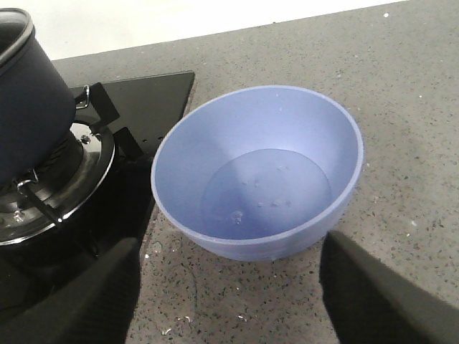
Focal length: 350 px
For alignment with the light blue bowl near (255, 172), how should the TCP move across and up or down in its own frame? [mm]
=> Move 23 millimetres to the right and 45 millimetres down.
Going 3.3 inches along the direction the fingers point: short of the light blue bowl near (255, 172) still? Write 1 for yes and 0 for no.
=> 1
